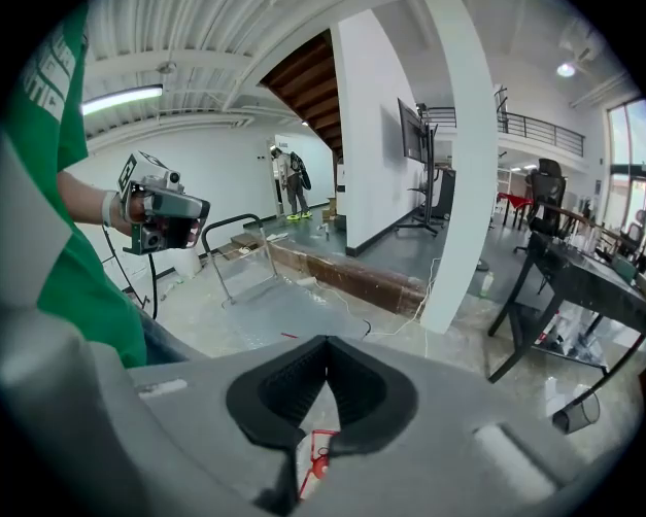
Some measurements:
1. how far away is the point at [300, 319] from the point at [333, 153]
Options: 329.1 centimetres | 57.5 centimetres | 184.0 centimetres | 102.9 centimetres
329.1 centimetres
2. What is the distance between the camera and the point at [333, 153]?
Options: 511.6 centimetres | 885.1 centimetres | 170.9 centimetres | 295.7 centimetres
295.7 centimetres
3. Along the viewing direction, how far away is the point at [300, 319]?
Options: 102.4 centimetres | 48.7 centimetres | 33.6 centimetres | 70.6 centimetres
102.4 centimetres
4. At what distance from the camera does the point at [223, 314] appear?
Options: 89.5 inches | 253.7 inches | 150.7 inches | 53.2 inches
53.2 inches
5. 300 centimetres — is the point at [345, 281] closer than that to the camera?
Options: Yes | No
Yes
